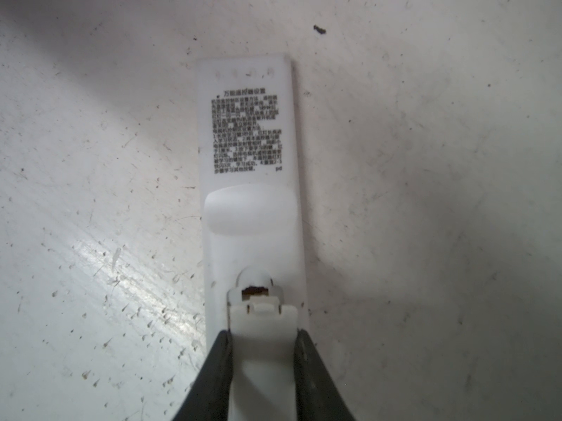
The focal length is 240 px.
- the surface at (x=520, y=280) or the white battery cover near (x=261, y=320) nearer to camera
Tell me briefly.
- the white battery cover near (x=261, y=320)
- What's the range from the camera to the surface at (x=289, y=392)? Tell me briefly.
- That's 3.6 in.
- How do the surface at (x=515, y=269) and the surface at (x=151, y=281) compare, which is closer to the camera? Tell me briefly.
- The surface at (x=151, y=281) is closest.
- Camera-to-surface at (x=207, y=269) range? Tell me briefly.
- Around 4.1 in.
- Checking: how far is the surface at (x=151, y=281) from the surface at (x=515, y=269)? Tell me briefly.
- Looks like 7.6 in.
